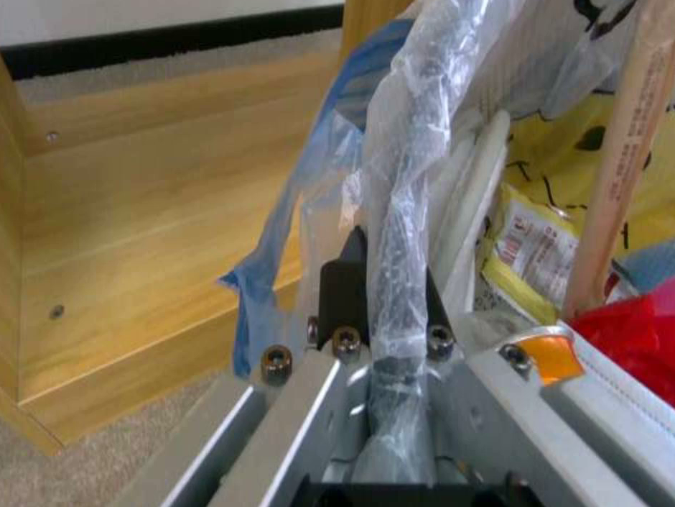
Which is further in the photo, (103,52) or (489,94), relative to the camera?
(103,52)

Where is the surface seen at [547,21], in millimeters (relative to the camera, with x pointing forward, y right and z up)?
(142, 86, 71)

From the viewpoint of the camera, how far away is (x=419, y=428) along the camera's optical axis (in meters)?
0.092

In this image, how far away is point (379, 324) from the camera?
0.099 metres

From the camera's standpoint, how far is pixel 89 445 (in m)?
0.382

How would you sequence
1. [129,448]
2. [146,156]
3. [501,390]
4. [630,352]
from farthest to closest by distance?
1. [146,156]
2. [129,448]
3. [630,352]
4. [501,390]

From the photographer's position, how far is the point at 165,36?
758 millimetres

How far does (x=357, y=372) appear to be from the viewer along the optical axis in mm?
95

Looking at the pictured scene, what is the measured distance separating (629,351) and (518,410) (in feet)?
0.326

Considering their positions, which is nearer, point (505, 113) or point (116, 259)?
point (505, 113)

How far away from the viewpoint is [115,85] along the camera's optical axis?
27.74 inches

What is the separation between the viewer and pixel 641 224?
17.6 centimetres

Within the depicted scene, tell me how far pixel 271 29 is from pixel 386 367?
897mm

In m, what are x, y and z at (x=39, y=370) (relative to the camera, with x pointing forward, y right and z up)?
(0.326, -0.282, -0.083)

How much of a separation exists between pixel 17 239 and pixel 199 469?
1.489 feet

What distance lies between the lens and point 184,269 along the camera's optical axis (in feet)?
1.318

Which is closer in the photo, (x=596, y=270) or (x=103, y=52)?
(x=596, y=270)

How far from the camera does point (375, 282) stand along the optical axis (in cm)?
10.4

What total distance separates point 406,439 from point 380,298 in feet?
0.096

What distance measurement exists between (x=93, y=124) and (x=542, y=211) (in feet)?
1.878

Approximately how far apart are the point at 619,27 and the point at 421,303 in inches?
4.91

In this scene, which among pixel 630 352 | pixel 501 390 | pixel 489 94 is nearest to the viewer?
pixel 501 390

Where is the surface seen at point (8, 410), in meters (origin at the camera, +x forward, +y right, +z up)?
(0.309, -0.295, -0.106)
